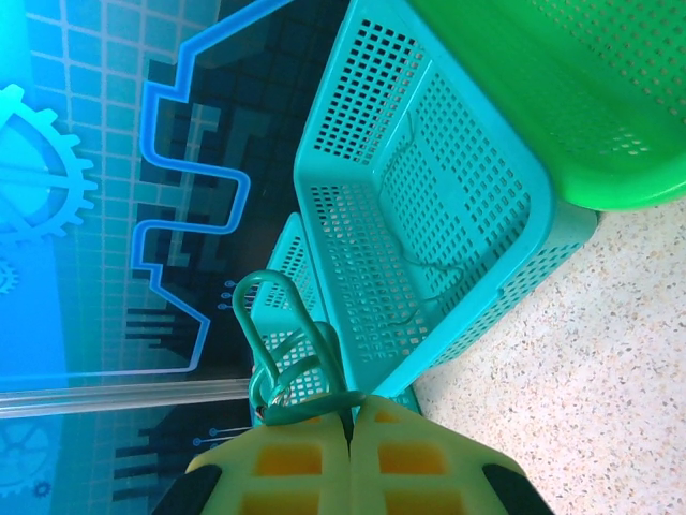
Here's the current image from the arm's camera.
Is it the surface at [229, 362] or the surface at [264, 226] that's farther from the camera? -> surface at [229, 362]
Compared with the surface at [476, 328], is the surface at [19, 31] closer to the camera? Yes or no? -> no
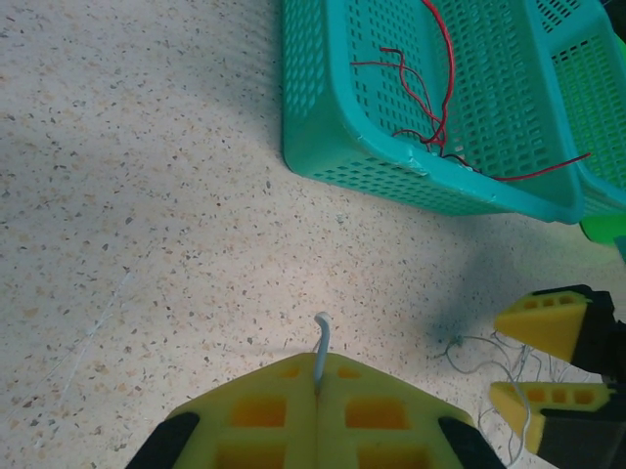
Is it the surface at [67, 104] or the surface at [408, 125] that's farther from the camera? -> surface at [408, 125]
Compared with the surface at [123, 226], is the surface at [296, 203] closer to the camera? Yes or no? -> no
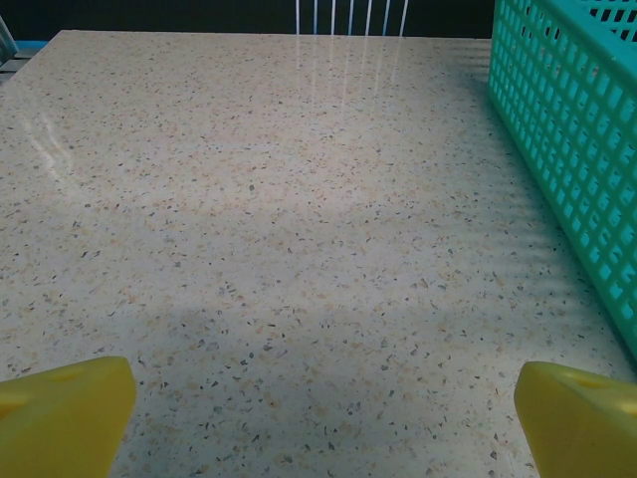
Is it the surface at [180, 176] or the surface at [309, 393] that's farther from the camera? -> surface at [180, 176]
Compared with the surface at [64, 253], is the surface at [41, 428] closer to the camera? Yes or no? -> yes
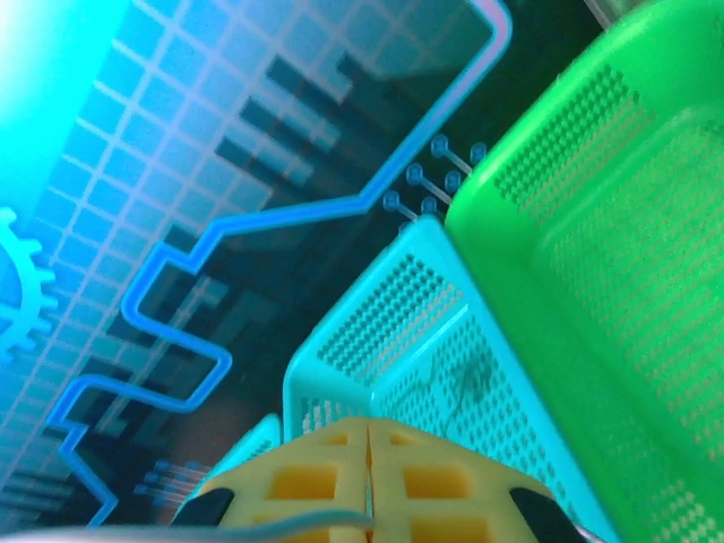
Is it the surface at [641, 300] or the surface at [117, 317] that's farther from the camera? -> surface at [117, 317]
Compared with the surface at [339, 267], is the surface at [370, 473] closer to the camera? Yes or no? -> yes
